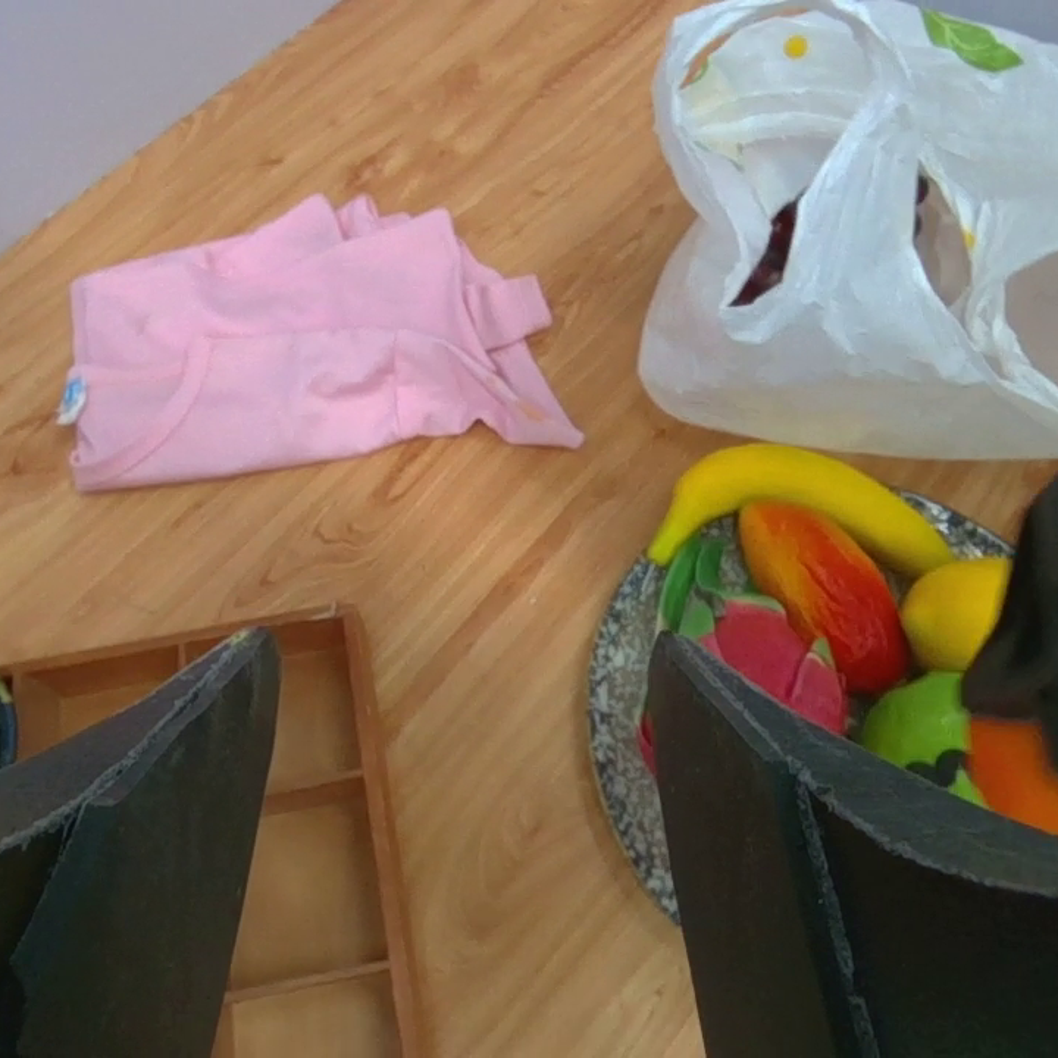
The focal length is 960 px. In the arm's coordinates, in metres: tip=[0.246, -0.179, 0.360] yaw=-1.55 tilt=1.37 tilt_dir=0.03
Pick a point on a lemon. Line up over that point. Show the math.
Lemon: pixel (952, 613)
Going straight down, the gripper lands at: (516, 923)
Gap right in the picture: about 0.209 m
Gap up in the picture: about 0.128 m
Picture right, in the arm's axes = (cos(yaw), sin(yaw)) = (cos(-1.55), sin(-1.55)) = (0.021, -1.000)
Picture up, in the arm's axes = (-sin(yaw), cos(yaw)) = (1.000, 0.021)
Move = gap right * picture right + gap up * picture up = 0.209 * (0.021, -1.000) + 0.128 * (1.000, 0.021) = (0.132, -0.206) m
Target = tip + move = (0.246, -0.179) + (0.132, -0.206) = (0.378, -0.385) m
Length of the move = sqrt(0.132^2 + (-0.206)^2) = 0.245 m
Lined up to begin with (within 0.02 m)? 0.245 >= 0.02, so no
